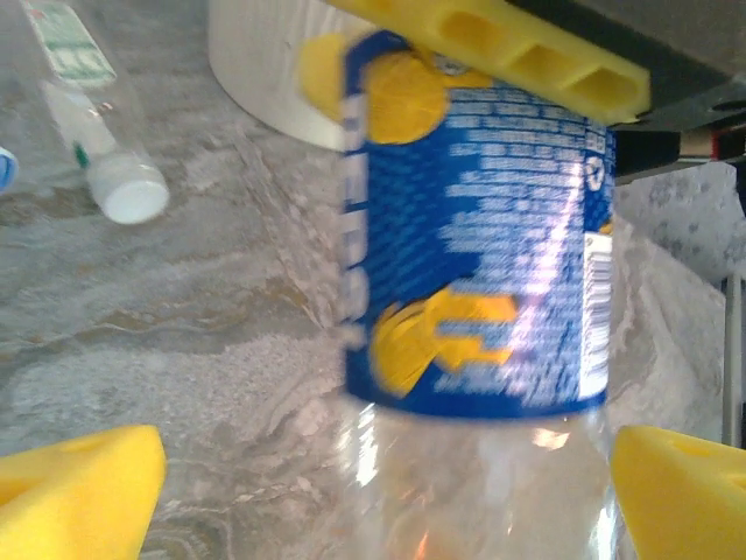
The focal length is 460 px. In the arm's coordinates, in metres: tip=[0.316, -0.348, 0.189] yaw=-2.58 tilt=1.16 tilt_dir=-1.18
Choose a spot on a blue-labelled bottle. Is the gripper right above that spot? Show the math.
Blue-labelled bottle: at (478, 268)
Where the gripper would land: (385, 452)
Gap right in the picture ≈ 0.003 m
Gap up in the picture ≈ 0.020 m
Picture right, in the arm's axes = (cos(yaw), sin(yaw)) = (cos(-2.58), sin(-2.58)) = (-0.846, -0.533)
Picture up, in the arm's axes = (-sin(yaw), cos(yaw)) = (0.533, -0.846)
Move = gap right · picture right + gap up · picture up = 0.003 · (-0.846, -0.533) + 0.020 · (0.533, -0.846) = (0.008, -0.019) m
New position = tip + move = (0.316, -0.348) + (0.008, -0.019) = (0.324, -0.367) m
Distance to move = √(0.008² + (-0.019)²) = 0.021 m
Lined up (within 0.02 m)? 0.021 ≥ 0.02, so no
